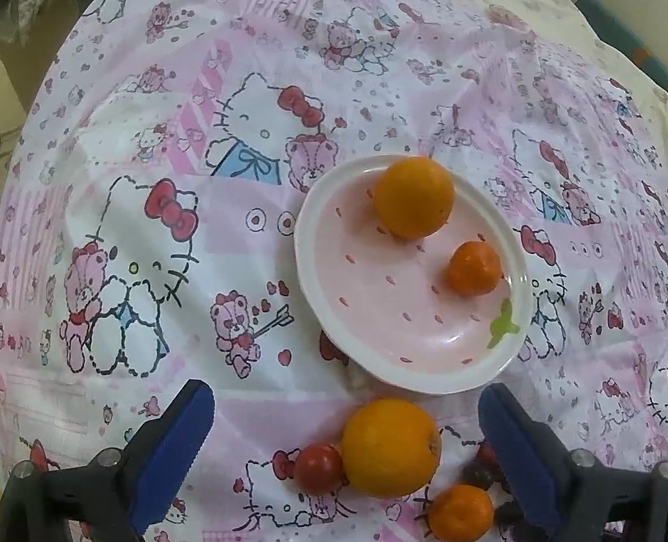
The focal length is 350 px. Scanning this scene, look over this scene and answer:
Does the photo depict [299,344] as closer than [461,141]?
Yes

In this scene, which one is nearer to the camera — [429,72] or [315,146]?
[315,146]

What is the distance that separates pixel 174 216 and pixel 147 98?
128 millimetres

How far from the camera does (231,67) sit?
0.285 m

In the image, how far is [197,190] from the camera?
227mm

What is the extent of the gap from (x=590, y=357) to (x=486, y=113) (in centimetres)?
31.5

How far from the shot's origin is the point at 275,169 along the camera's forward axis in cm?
25.9

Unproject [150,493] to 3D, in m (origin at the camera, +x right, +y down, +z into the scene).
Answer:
(-0.045, 0.053, 0.063)

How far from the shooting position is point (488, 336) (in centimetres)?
24.8

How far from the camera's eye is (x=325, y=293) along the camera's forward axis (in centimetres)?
22.7

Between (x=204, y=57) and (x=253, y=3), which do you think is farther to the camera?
(x=253, y=3)

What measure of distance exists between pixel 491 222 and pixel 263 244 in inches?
7.86

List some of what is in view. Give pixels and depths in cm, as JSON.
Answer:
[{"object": "glossy red cherry tomato", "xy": [318, 465], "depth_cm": 17.3}, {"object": "small orange mandarin", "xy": [462, 514], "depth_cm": 17.1}, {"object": "white-rimmed pink ceramic plate", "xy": [306, 267], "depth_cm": 22.2}, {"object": "large round orange", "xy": [390, 445], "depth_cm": 16.6}]

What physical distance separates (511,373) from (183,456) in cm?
24.2

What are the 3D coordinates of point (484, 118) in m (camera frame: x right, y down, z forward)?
(0.185, -0.193, 0.373)

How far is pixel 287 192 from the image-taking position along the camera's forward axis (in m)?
0.255

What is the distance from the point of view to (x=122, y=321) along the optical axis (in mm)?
179

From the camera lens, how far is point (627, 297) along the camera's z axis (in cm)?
30.5
